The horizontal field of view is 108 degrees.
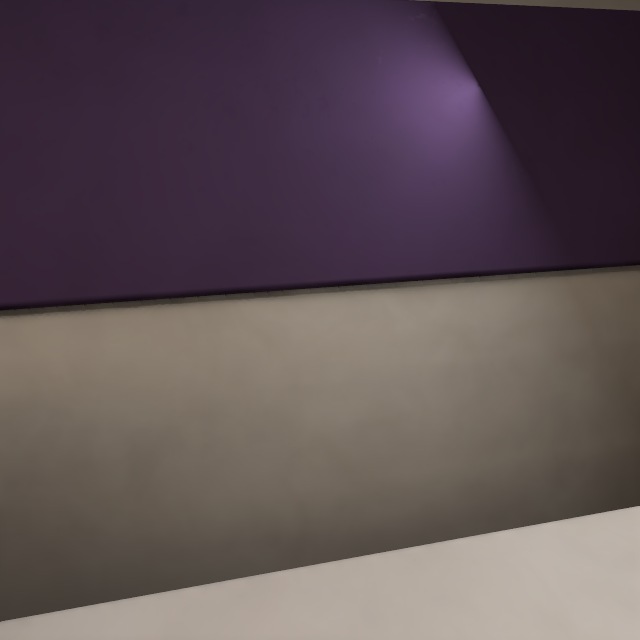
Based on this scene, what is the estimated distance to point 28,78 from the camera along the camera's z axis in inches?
29.96

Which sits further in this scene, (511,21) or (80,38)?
(511,21)

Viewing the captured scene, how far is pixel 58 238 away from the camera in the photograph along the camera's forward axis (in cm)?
75.6

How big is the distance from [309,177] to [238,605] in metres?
1.016

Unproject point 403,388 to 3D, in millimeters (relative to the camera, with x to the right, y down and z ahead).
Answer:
(327, 268, 897)

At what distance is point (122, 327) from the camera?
812 mm

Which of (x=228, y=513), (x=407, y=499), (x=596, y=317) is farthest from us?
(x=596, y=317)

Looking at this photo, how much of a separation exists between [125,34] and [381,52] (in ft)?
2.991

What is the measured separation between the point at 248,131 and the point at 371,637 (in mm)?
1183

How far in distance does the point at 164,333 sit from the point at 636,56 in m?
2.244

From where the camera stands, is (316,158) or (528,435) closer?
(316,158)

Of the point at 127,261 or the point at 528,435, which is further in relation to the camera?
the point at 528,435

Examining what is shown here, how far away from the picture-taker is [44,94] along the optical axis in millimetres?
764

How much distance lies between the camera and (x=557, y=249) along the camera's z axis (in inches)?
36.14

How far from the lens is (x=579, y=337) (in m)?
0.972

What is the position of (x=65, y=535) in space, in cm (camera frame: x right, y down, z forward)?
(-86.5, 73.2, 77.8)

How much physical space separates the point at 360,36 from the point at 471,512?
1892 millimetres

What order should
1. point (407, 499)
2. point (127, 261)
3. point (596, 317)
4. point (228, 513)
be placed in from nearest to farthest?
1. point (127, 261)
2. point (228, 513)
3. point (407, 499)
4. point (596, 317)

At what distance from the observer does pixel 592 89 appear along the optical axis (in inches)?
37.51

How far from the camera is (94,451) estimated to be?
0.793 meters

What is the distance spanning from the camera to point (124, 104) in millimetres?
786

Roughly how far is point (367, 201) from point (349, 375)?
2.159ft

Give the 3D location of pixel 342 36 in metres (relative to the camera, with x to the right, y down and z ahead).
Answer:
(0.085, -1.067, 0.862)
